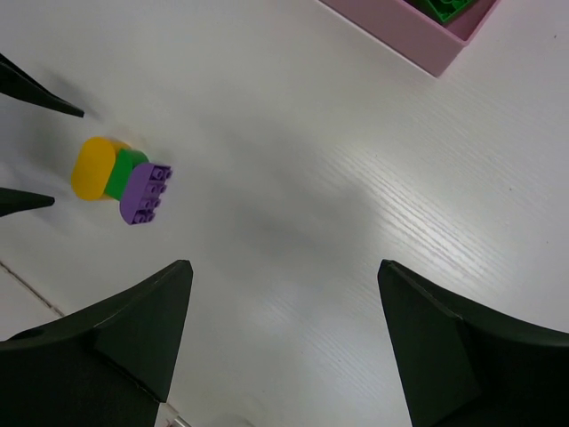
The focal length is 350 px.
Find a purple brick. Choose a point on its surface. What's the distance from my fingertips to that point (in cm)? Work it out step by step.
Where the fingertips would meet: pixel (284, 268), depth ~ 14.9 cm
Purple brick: pixel (148, 177), depth ~ 32.5 cm
Forward = object depth - fingertip depth = 32.5 - 14.9 = 17.6 cm
Right of the fingertips ~ -12.9 cm
Down from the fingertips ~ -5.9 cm
Distance = sqrt(forward**2 + right**2 + down**2) = sqrt(17.6**2 + (-12.9)**2 + (-5.9)**2) = 22.6 cm
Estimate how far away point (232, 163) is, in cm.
33.8
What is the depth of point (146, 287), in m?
0.111
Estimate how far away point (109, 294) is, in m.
0.371
